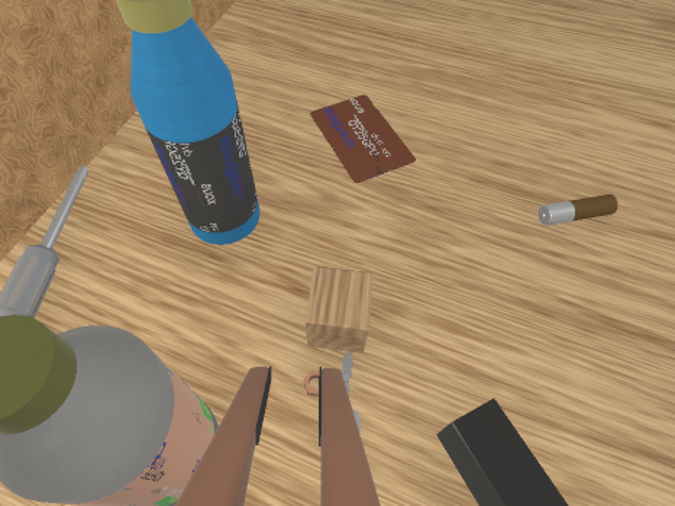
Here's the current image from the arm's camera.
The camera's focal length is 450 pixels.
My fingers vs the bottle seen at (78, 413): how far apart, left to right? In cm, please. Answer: 6.4 to the left
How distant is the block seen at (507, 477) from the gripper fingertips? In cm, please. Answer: 12.6
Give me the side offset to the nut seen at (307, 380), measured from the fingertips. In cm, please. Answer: 0.1 to the right
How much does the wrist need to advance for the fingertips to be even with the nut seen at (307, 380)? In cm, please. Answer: 9.7
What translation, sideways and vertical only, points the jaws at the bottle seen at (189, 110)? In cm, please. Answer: 5.5 to the left and 8.6 up
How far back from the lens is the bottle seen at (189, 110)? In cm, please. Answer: 21.4
